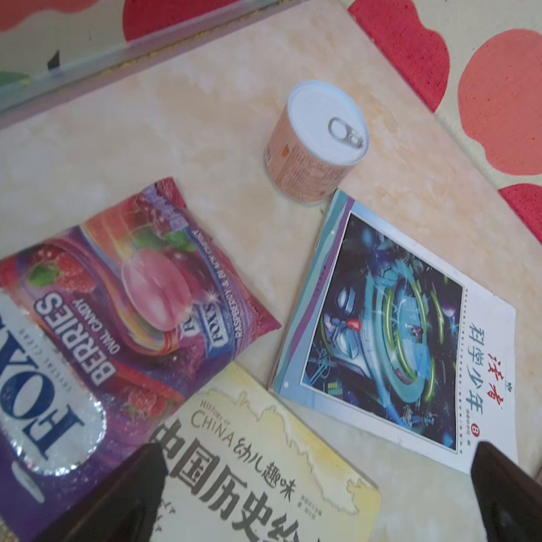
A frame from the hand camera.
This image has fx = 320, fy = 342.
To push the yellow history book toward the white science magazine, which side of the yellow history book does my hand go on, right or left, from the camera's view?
Left.
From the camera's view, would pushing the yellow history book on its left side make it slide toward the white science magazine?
Yes.
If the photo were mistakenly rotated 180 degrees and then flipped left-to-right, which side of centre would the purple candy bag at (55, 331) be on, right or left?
Left.
